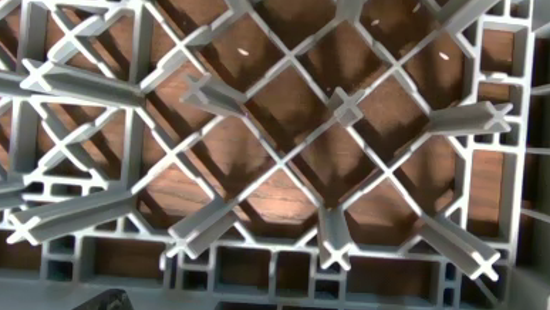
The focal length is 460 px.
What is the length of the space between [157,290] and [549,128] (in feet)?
0.717

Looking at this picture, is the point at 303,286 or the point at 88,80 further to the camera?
the point at 303,286

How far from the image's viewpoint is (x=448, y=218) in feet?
0.784

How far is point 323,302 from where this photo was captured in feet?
0.785

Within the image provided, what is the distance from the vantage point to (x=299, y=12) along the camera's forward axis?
25.0 centimetres

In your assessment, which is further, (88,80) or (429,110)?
(429,110)

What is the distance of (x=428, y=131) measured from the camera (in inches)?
8.92

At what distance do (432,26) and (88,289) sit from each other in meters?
0.225

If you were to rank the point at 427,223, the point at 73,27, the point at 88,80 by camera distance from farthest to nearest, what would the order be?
the point at 73,27, the point at 427,223, the point at 88,80

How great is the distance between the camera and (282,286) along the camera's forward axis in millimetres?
253

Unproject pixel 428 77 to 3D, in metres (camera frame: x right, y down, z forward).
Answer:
(0.085, -0.043, 0.245)

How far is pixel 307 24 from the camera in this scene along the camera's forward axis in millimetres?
250

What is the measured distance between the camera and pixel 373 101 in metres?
0.248

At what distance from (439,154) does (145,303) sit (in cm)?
16.9

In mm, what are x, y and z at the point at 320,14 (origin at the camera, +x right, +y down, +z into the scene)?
(25, -76, 249)

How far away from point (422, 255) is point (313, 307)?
0.207ft

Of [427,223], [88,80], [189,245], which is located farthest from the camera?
[427,223]

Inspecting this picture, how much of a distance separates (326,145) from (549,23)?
0.128m

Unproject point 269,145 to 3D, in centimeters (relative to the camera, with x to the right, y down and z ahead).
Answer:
(-0.2, -0.5, 23.6)

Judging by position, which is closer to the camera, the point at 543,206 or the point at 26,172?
the point at 543,206

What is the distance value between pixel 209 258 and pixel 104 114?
9.1 cm

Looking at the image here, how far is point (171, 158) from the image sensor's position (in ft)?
0.810

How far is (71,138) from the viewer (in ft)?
0.787
